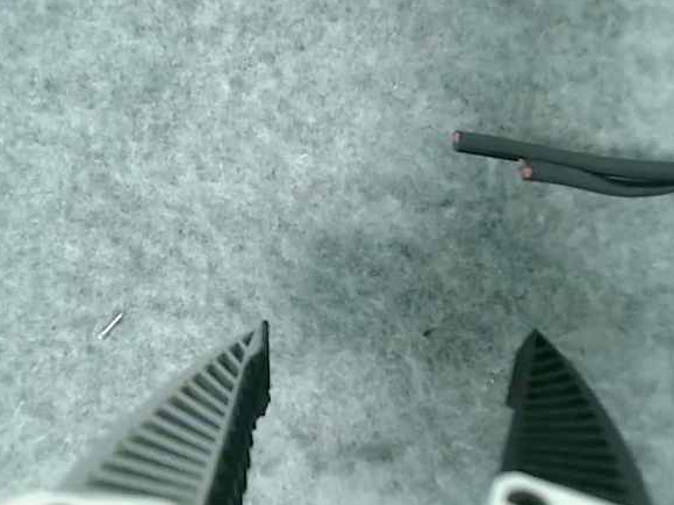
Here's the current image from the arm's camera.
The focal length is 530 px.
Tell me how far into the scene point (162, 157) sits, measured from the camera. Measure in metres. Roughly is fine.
0.12
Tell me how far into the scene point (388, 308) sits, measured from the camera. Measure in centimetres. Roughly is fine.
13
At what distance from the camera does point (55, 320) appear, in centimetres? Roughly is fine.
13
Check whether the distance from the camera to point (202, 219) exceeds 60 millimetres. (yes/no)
yes
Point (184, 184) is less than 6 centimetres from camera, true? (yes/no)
no
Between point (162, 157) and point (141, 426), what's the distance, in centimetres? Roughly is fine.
6
